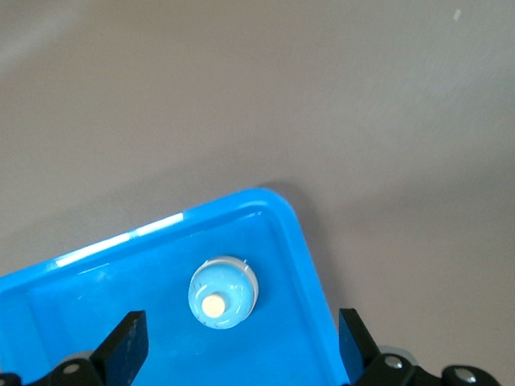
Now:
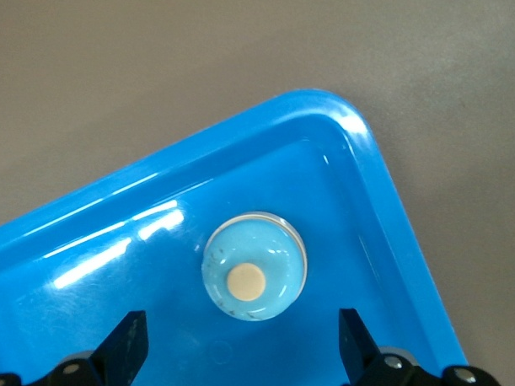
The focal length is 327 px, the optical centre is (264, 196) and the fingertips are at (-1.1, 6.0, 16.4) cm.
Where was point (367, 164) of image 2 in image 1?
[292, 238]
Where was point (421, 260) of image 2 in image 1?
[323, 299]
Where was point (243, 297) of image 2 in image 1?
[211, 314]
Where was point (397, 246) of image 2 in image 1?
[308, 289]
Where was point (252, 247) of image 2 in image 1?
[219, 283]
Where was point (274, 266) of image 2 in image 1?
[232, 295]
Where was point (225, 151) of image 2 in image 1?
[205, 221]
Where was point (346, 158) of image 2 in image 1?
[280, 233]
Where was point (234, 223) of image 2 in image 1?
[210, 266]
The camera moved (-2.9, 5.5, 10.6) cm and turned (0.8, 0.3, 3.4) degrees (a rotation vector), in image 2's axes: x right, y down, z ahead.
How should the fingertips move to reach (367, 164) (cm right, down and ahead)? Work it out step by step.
Same point in image 1: (292, 238)
Lens distortion: small
Corrected for the turn = (292, 238) rotated by (-0.8, -0.3, -3.4) degrees = (293, 241)
Shift in y = 241 - 164 = 77 px
Pixels from centre = 241 - 196 = 45 px
Depth = (focal length · move down - pixels from centre · move ahead) / shift = (327 · 5.5 - 45 · 10.6) / 77 = (1798.5 - 477) / 77 = 1321.5 / 77 = 17.2 cm
Right of the camera = (x - centre x) · depth / focal length = (367 - 264) · 17.2 / 327 = 5.4 cm
Down from the camera = (y - centre y) · depth / focal length = (164 - 196) · 17.2 / 327 = -1.7 cm
From the fingertips = (right, down, depth) - fingertips = (5.4, -1.7, 17.2) - (-1.1, 6.0, 16.4) = (6.5, -7.7, 0.8) cm
Between the fingers? no
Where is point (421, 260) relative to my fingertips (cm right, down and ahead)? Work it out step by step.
Same point in image 1: (323, 299)
Lens distortion: small
Corrected for the turn = (323, 299) rotated by (-0.8, -0.3, -3.4) degrees = (328, 300)
Shift in x = 328 - 421 = -93 px
Pixels from centre = 328 - 264 = 64 px
Depth = (focal length · move right - pixels from centre · move ahead) / shift = (327 · (-2.9) - 64 · 10.6) / (-93) = (-948.3 - 678.4) / (-93) = -1626.7 / (-93) = 17.5 cm
Right of the camera = (x - centre x) · depth / focal length = (421 - 264) · 17.5 / 327 = 8.4 cm
Down from the camera = (y - centre y) · depth / focal length = (260 - 196) · 17.5 / 327 = 3.4 cm
From the fingertips = (right, down, depth) - fingertips = (8.4, 3.4, 17.5) - (-1.1, 6.0, 16.4) = (9.5, -2.6, 1.1) cm
Between the fingers? no
